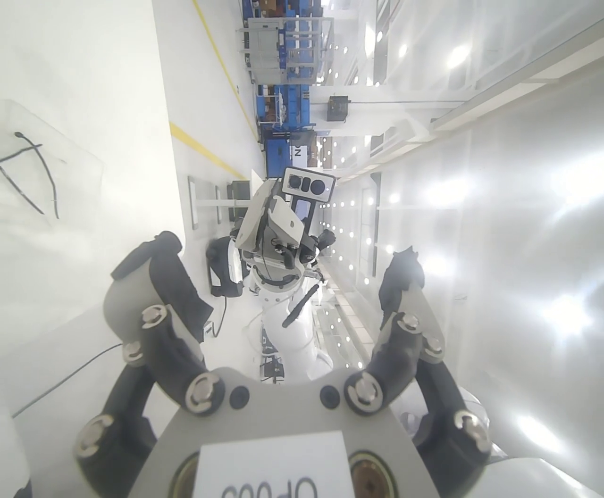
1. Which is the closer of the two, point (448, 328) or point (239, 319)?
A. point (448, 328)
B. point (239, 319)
B
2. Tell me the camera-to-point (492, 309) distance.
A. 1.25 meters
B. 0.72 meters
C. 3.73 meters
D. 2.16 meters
C
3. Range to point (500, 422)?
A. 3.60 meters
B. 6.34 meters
A
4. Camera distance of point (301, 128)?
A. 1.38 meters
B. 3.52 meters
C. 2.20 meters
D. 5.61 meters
D
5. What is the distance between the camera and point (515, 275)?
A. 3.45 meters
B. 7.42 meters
A
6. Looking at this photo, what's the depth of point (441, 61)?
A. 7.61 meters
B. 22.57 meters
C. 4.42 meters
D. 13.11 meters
C
